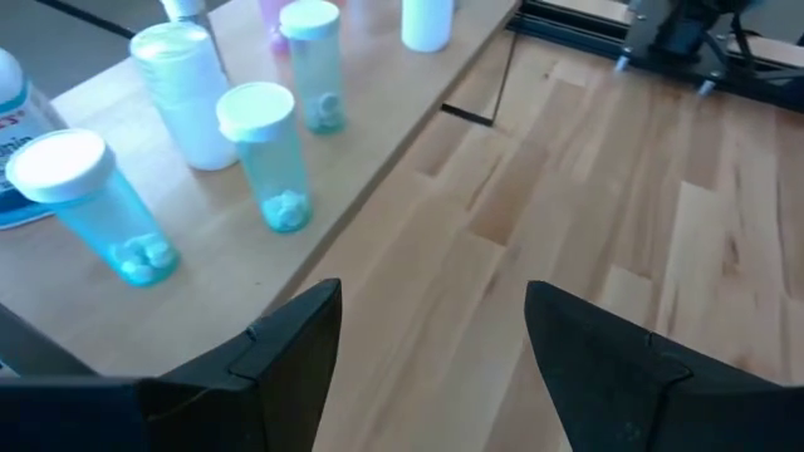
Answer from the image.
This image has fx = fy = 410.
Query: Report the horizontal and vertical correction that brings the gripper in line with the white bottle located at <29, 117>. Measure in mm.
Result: left: 156 mm, up: 43 mm
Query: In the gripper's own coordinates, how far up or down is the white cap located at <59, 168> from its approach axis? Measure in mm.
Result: up: 32 mm
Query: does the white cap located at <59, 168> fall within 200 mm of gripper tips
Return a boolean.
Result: true
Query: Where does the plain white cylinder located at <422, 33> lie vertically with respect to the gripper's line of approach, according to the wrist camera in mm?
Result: up: 87 mm
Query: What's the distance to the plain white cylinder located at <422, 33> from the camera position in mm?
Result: ~272 mm
